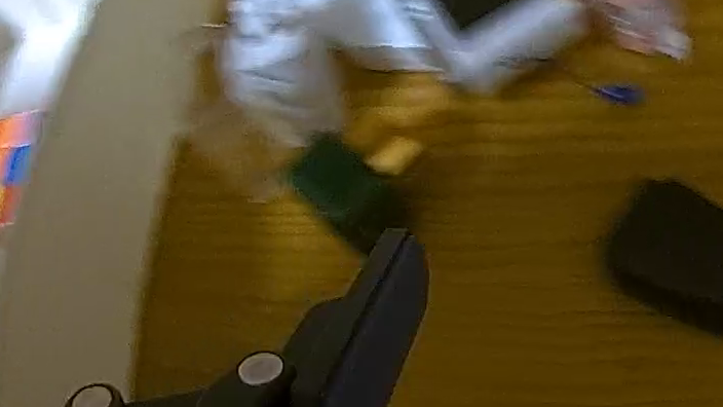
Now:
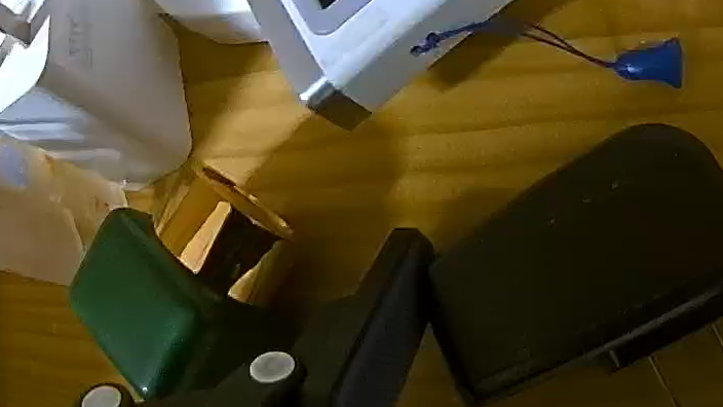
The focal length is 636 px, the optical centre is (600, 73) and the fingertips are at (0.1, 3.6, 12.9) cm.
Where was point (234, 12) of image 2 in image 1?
[392, 47]
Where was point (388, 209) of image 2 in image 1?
[473, 159]
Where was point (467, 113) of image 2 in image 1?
[520, 113]
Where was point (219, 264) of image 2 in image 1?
[390, 163]
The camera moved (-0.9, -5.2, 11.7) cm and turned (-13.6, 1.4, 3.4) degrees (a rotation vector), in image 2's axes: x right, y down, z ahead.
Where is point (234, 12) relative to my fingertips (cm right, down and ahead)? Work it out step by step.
Same point in image 1: (392, 47)
Lens distortion: too large to triangulate
Depth ≈ 13.6 cm
Right of the camera ≈ -8.9 cm
Down from the camera ≈ -1.5 cm
Offset = (right, down, depth) - fingertips = (-8.9, -1.5, 13.6) - (0.1, 3.6, 12.9) = (-9.0, -5.1, 0.7) cm
Would closing now pinch that exact spot? no
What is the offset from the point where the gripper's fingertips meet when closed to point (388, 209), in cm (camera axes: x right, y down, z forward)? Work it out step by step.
Same point in image 1: (473, 159)
Lens distortion: small
With the camera's turn undone = (473, 159) rotated by (13.6, -1.4, -3.4) degrees = (458, 15)
Parallax in y = 15 - 209 = -194 px
Pixels from centre = 15 - 73 = -58 px
Depth = (focal length · move down - pixels from centre · move ahead) / parallax = (636 · (-5.2) - (-58) · 11.7) / (-194) = (-3307.2 - (-678.6)) / (-194) = -2628.6 / (-194) = 13.5 cm
Right of the camera ≈ -4.8 cm
Down from the camera ≈ 3.1 cm
Offset = (right, down, depth) - fingertips = (-4.8, 3.1, 13.5) - (0.1, 3.6, 12.9) = (-4.9, -0.5, 0.6) cm
Would closing now pinch that exact spot? maybe
